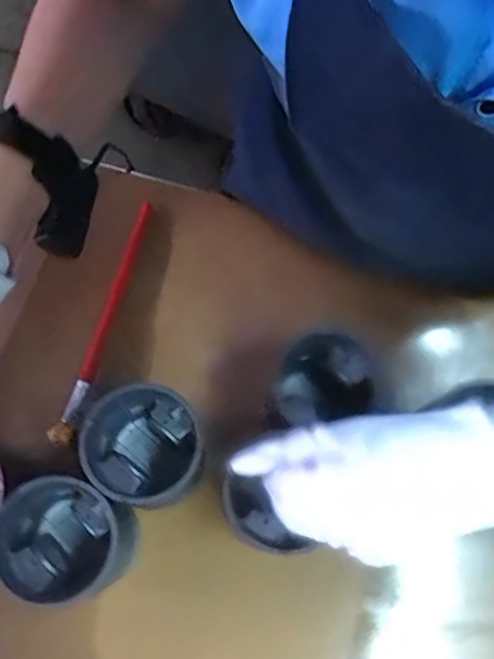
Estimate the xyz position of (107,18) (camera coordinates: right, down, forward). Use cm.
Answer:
(-9.6, -20.8, 37.4)

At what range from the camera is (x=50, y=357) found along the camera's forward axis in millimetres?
538

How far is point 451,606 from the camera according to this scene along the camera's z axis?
16.63 inches

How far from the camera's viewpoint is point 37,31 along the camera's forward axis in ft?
1.159

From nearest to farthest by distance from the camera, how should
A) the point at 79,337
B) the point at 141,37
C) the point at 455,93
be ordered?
the point at 455,93 → the point at 141,37 → the point at 79,337

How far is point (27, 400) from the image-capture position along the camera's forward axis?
1.712 ft

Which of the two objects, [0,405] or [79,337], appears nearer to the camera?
[0,405]

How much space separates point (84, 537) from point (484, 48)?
1.365ft

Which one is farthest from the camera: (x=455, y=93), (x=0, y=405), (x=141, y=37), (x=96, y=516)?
(x=0, y=405)

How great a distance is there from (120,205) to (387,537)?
488mm

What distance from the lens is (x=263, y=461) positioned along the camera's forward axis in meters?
0.299

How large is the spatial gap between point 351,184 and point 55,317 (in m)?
0.340

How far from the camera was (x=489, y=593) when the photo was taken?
0.424 m

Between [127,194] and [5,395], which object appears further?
[127,194]

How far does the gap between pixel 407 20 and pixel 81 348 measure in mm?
445

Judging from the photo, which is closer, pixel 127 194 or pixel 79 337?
pixel 79 337

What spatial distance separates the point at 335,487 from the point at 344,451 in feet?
0.070

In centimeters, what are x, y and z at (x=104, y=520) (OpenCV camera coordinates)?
(-10.7, 14.4, 35.3)

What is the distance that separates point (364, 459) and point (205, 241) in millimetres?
361

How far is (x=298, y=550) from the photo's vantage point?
33.4cm

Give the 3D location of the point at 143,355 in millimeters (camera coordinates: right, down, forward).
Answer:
(-110, 31, 526)

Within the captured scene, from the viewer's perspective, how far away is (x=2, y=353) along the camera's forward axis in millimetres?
504

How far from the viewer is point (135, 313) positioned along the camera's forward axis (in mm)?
529
